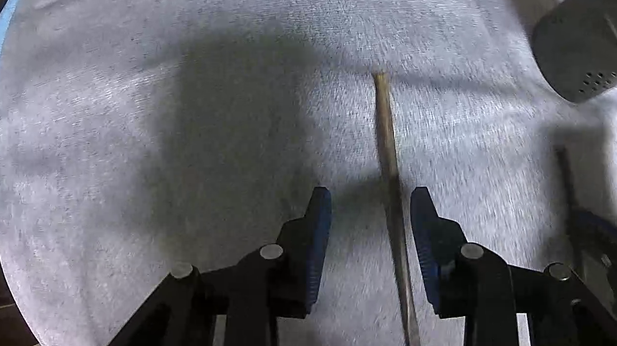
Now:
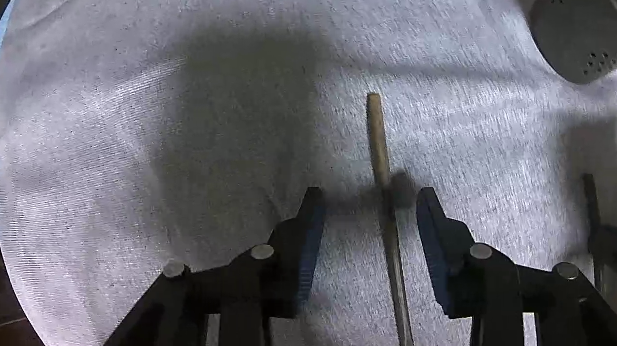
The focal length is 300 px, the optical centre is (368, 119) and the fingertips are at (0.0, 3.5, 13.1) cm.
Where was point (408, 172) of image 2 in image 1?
[414, 176]
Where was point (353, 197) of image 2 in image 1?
[361, 198]
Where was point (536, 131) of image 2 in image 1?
[533, 144]
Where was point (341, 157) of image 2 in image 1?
[351, 159]
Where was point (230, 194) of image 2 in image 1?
[240, 190]
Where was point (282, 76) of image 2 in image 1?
[298, 79]
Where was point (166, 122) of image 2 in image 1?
[180, 115]
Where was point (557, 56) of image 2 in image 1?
[555, 74]
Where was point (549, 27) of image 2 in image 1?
[548, 46]
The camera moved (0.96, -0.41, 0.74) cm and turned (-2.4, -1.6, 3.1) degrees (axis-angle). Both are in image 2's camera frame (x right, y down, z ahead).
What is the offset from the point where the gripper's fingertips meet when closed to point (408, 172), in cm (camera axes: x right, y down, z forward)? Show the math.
In image 1: (414, 176)
Lens distortion: small
Corrected for the turn = (414, 176) rotated by (2.4, 1.6, -3.1) degrees = (425, 161)
Shift in x = 425 - 408 = 17 px
Pixels from centre = 425 - 368 = 57 px
Depth = (focal length * move right - pixels from centre * move ahead) / shift = (300 * 0.96 - 57 * 0.74) / 17 = (288 - 42.18) / 17 = 245.82 / 17 = 14.5 cm
Right of the camera = (x - centre x) * depth / focal length = (408 - 368) * 14.5 / 300 = 1.9 cm
Down from the camera = (y - centre y) * depth / focal length = (172 - 119) * 14.5 / 300 = 2.6 cm
From the fingertips = (right, down, depth) - fingertips = (1.9, 2.6, 14.5) - (0.0, 3.5, 13.1) = (1.9, -0.9, 1.4) cm
Would closing now pinch that exact spot? no
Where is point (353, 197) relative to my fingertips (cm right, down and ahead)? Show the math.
In image 1: (361, 198)
Lens distortion: small
Corrected for the turn = (361, 198) rotated by (2.4, 1.6, -3.1) degrees = (373, 185)
Shift in x = 373 - 353 = 20 px
Pixels from centre = 373 - 368 = 5 px
Depth = (focal length * move right - pixels from centre * move ahead) / shift = (300 * 0.96 - 5 * 0.74) / 20 = (288 - 3.7) / 20 = 284.3 / 20 = 14.2 cm
Right of the camera = (x - centre x) * depth / focal length = (353 - 368) * 14.2 / 300 = -0.7 cm
Down from the camera = (y - centre y) * depth / focal length = (197 - 119) * 14.2 / 300 = 3.7 cm
From the fingertips = (right, down, depth) - fingertips = (-0.7, 3.7, 14.2) - (0.0, 3.5, 13.1) = (-0.7, 0.2, 1.1) cm
Would closing now pinch that exact spot? maybe
